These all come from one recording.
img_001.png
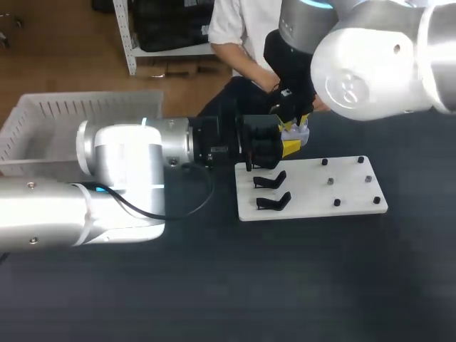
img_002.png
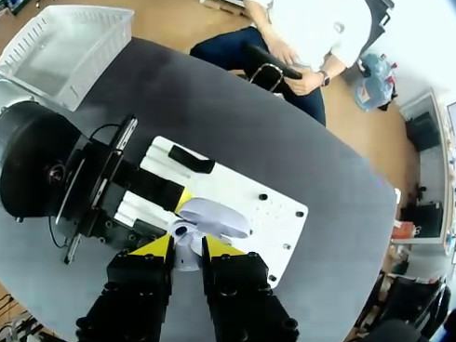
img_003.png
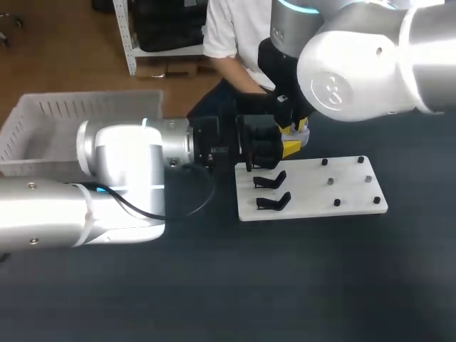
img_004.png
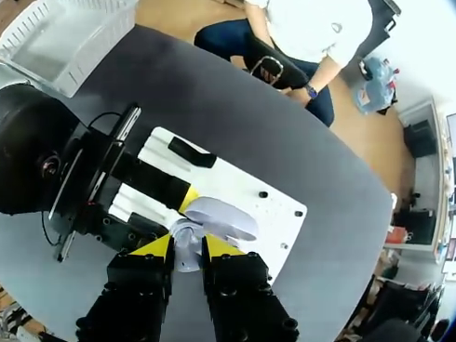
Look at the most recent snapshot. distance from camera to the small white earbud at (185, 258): 10.3 cm
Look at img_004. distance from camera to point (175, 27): 116.4 cm
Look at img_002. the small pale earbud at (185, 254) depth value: 10.4 cm
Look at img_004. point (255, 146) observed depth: 33.3 cm
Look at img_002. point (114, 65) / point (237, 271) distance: 41.6 cm
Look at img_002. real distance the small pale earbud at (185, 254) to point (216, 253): 2.3 cm
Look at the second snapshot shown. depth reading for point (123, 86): 30.7 cm
